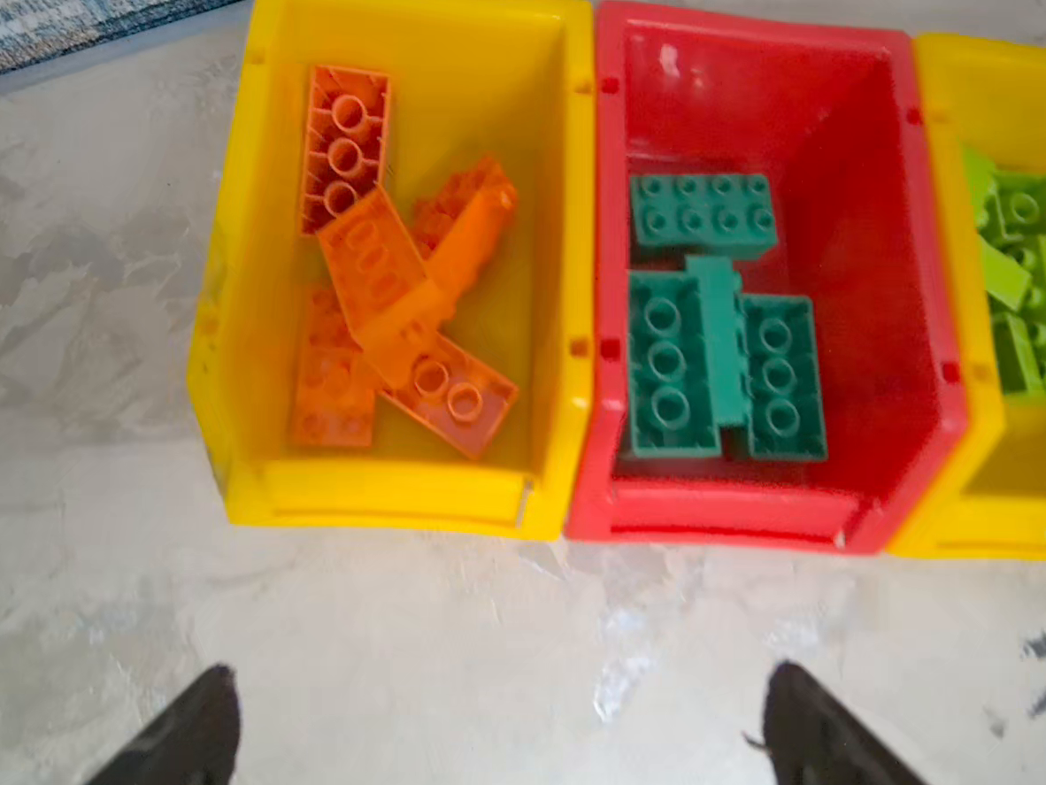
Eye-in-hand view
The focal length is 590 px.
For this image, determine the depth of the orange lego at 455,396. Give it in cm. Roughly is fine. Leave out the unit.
23
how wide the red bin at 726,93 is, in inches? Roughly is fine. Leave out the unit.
5
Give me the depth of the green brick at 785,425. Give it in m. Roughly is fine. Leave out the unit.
0.24
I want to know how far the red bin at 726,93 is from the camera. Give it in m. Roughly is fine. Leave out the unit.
0.24
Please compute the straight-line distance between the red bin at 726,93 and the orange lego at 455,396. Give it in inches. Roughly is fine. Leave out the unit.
6
